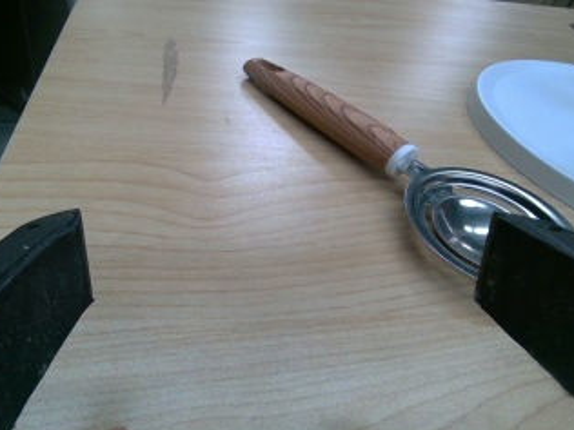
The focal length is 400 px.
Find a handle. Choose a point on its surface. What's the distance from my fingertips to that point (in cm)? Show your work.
Where the fingertips would meet: at (276, 224), depth ≈ 11.2 cm
Handle: at (360, 133), depth ≈ 19.4 cm
Forward = object depth − fingertip depth = 19.4 − 11.2 = 8.2 cm
Right of the fingertips ≈ 4.9 cm
Down from the fingertips ≈ -4.4 cm
Straight-line distance = √(forward² + right² + down²) = √(8.2² + 4.9² + (-4.4)²) = 10.5 cm
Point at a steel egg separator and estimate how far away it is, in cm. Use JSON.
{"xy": [455, 195], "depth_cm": 17.7}
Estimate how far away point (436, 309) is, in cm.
14.6
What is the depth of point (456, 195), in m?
0.177
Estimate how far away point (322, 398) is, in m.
0.118
